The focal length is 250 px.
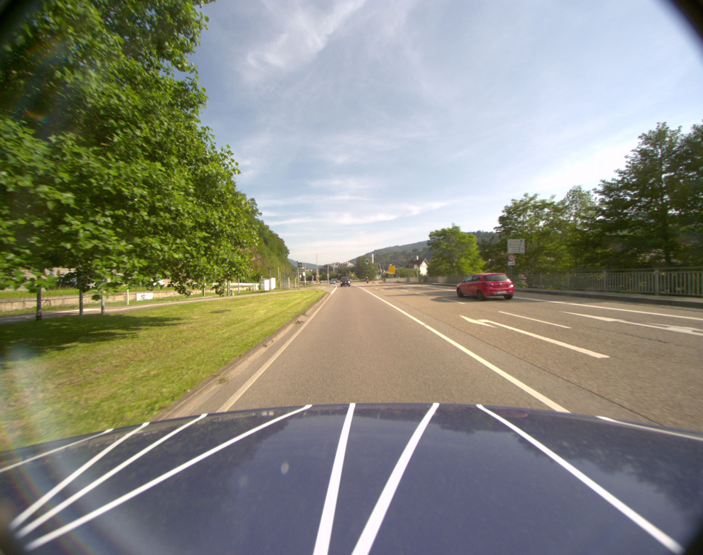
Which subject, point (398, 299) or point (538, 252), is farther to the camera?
point (538, 252)

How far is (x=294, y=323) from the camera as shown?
917 centimetres

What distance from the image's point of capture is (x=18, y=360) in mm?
5750

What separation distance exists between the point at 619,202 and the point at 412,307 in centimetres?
1752

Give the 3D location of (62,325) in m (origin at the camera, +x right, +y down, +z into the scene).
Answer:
(-11.45, 1.80, 9.74)

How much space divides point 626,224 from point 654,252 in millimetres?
2660

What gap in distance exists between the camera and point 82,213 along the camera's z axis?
4.24m

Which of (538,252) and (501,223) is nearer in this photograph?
(538,252)

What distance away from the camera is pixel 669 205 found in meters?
14.7

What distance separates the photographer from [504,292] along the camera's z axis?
1130 centimetres

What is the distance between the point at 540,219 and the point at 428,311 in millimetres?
26045

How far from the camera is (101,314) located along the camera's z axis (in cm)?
1138

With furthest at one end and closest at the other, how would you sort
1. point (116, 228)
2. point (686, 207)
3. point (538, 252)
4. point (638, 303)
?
1. point (538, 252)
2. point (686, 207)
3. point (638, 303)
4. point (116, 228)

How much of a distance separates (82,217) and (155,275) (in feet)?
5.29

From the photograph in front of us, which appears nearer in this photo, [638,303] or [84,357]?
[84,357]

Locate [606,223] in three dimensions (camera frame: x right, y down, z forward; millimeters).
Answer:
(18601, -4169, 18086)

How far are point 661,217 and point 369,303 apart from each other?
19006 mm

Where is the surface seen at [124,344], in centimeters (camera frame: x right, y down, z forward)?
(-645, 181, 697)

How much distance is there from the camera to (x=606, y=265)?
1717 centimetres

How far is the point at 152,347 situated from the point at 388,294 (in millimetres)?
17332

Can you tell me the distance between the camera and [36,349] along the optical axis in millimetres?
6782

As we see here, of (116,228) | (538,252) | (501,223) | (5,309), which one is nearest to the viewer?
(116,228)

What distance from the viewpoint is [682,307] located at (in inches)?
340
